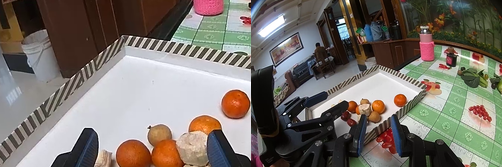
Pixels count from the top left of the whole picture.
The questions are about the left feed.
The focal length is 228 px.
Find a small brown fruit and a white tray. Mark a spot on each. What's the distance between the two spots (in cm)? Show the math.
Small brown fruit: pixel (159, 134), depth ≈ 20.8 cm
White tray: pixel (66, 93), depth ≈ 25.8 cm
Difference in the image plane ≈ 11.4 cm
Depth difference = 25.8 - 20.8 = 5.0 cm
Straight-line distance = √(difference in the image plane² + depth difference²) = √(11.4² + 5.0²) = 12.4 cm
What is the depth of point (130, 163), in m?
0.182
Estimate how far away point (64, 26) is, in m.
1.501
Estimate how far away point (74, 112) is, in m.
0.266
